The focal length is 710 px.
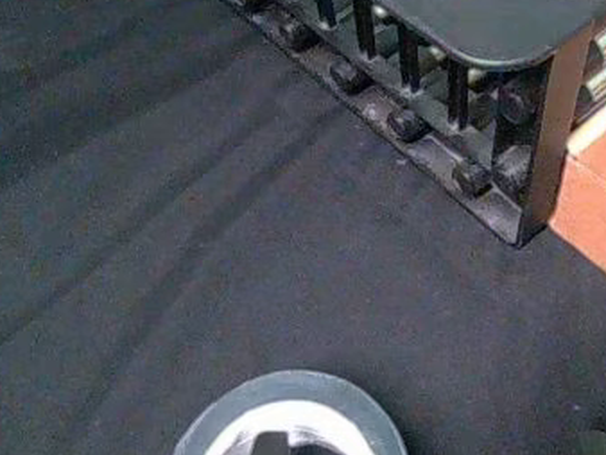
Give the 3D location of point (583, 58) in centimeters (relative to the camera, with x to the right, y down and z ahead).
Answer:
(6.5, -3.9, 15.7)

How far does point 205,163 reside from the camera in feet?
0.84

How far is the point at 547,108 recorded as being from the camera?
16.4 centimetres

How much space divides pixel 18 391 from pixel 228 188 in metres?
0.09

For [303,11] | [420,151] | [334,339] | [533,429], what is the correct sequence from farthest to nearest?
[303,11] > [420,151] > [334,339] > [533,429]

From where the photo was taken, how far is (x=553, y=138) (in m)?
0.18

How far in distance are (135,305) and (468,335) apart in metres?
0.10

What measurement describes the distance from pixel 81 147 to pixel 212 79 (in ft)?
0.18

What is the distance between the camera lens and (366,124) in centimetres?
25.2

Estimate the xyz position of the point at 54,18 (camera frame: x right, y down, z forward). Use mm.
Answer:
(-103, -88, 317)

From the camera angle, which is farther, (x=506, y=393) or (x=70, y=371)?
(x=70, y=371)

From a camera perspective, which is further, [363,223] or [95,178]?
[95,178]

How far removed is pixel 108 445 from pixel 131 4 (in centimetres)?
19.1

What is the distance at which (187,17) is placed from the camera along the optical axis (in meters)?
0.30

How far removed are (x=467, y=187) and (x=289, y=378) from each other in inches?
3.20

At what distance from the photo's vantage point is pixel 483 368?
0.637 ft

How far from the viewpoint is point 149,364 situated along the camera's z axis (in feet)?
0.71

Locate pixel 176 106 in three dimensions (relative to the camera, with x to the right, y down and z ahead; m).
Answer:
(-0.046, -0.045, 0.274)

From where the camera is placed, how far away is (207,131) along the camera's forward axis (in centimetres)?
26.4

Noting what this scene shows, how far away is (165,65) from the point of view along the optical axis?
11.35 inches

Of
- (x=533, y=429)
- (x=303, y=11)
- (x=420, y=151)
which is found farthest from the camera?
(x=303, y=11)

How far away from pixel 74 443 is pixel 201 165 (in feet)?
0.33
